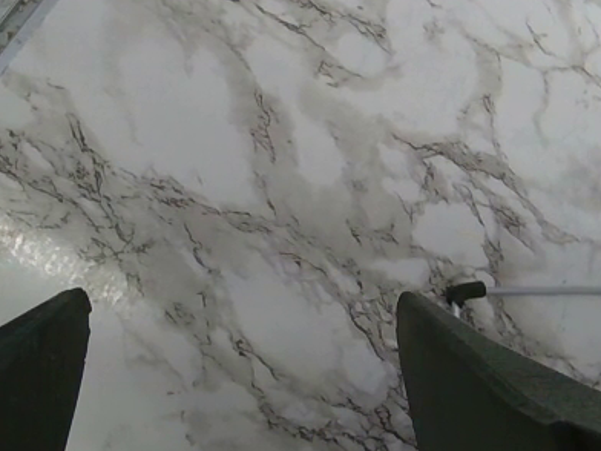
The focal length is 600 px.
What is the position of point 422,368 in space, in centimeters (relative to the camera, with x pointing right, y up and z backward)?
(2.5, -3.0, -12.6)

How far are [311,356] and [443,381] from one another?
230mm

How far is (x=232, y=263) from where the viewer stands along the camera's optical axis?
32.3cm

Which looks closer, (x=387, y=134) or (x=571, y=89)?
(x=387, y=134)

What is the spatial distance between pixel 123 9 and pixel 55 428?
0.834 ft

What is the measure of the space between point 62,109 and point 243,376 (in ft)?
0.547

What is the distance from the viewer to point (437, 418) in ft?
0.377

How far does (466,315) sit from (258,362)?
0.460ft

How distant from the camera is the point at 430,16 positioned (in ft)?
1.305

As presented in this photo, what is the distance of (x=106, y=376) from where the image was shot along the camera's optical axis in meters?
0.290

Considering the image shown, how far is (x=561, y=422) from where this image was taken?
7.1 centimetres

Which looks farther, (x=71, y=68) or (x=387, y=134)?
(x=387, y=134)

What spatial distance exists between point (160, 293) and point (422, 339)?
205mm

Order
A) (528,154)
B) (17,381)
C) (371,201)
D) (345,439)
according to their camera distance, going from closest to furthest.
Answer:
1. (17,381)
2. (345,439)
3. (371,201)
4. (528,154)

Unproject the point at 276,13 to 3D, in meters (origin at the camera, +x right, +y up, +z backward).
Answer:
(-0.014, 0.125, -0.353)

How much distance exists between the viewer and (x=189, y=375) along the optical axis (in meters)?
0.307

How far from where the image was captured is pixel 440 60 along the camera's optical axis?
39.7 cm

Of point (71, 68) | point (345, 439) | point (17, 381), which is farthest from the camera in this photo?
point (345, 439)

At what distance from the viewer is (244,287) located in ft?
1.064

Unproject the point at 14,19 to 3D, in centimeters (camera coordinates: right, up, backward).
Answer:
(-15.1, 10.9, -30.9)

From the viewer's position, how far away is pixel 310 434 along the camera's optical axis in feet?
1.080

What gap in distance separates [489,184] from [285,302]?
0.536 feet

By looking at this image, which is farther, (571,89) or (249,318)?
(571,89)
